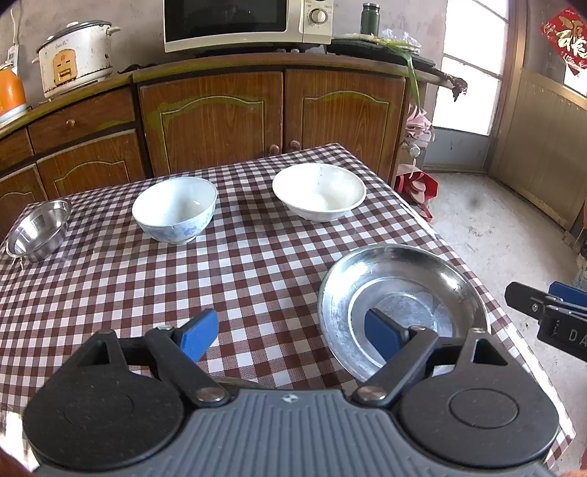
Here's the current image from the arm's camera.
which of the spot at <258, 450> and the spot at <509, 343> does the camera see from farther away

spot at <509, 343>

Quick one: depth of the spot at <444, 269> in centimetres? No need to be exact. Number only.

32

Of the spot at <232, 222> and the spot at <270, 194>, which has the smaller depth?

spot at <232, 222>

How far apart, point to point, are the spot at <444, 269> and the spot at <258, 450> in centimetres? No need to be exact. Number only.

35

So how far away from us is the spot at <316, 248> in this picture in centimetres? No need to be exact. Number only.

39

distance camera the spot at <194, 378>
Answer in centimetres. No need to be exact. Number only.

6

